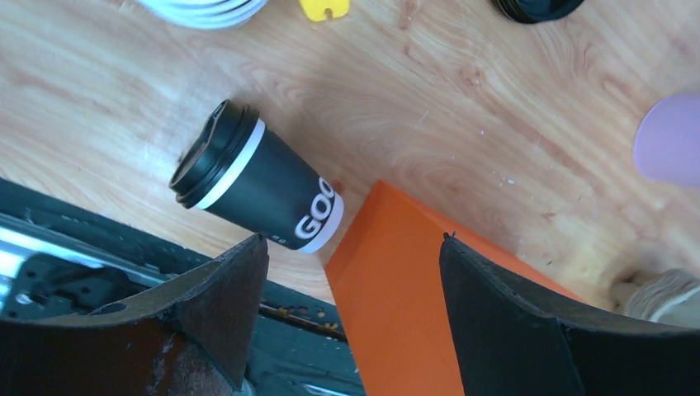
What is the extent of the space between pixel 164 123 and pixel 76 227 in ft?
0.425

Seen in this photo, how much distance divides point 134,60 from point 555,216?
458 millimetres

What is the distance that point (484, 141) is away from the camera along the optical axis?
1.226ft

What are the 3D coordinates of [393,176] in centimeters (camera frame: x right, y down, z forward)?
(3.7, -2.4, 35.9)

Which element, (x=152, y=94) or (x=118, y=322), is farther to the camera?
(x=152, y=94)

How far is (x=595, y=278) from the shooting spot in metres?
0.477

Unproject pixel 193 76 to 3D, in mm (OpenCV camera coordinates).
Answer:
(-132, -102, 288)

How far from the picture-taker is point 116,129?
0.285m

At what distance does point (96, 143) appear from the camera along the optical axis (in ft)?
0.931

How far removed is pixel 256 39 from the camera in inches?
11.50

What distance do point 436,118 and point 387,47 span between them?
0.271ft

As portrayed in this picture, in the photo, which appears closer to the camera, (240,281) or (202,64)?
(240,281)

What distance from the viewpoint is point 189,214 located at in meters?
0.318

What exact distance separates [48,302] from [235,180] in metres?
0.225

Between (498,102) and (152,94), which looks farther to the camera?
(498,102)

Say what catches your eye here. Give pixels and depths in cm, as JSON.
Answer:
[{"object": "orange paper bag", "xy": [404, 305], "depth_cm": 22.8}]

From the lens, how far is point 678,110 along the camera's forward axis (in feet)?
1.292

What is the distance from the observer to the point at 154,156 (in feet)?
0.976
